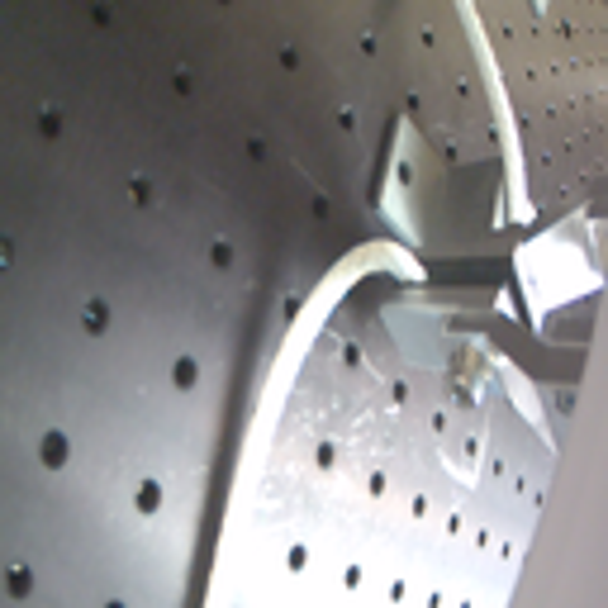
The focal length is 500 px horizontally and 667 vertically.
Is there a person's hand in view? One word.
No
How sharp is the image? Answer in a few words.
Somewhat blurry
please estimate depth for the spot at (x=486, y=567)
Measure in millimetres. Roughly is fine. Reply in plain English.
Close to 199 mm.
Give me the range from the camera to the spot seen at (x=406, y=178). Measure in millimetres. Roughly is fine. Reply in plain English.
I'd say 167 mm.
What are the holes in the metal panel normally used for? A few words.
Mounting or fastening parts
